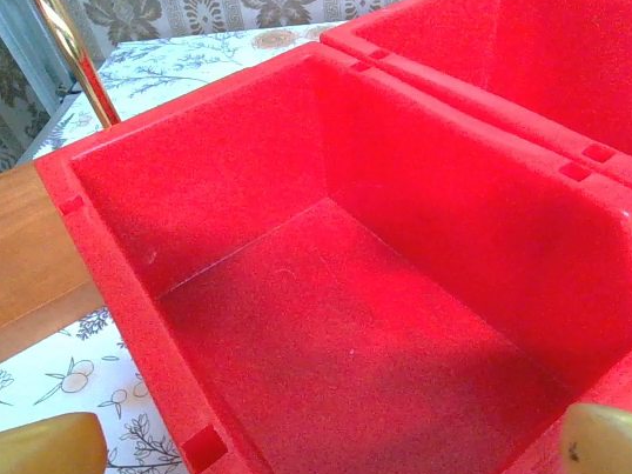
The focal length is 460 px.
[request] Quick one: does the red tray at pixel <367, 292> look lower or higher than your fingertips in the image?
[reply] higher
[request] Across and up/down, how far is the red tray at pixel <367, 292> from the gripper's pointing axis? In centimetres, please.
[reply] 1.7 to the right and 2.6 down
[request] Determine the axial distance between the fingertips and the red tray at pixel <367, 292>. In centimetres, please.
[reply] 10.5
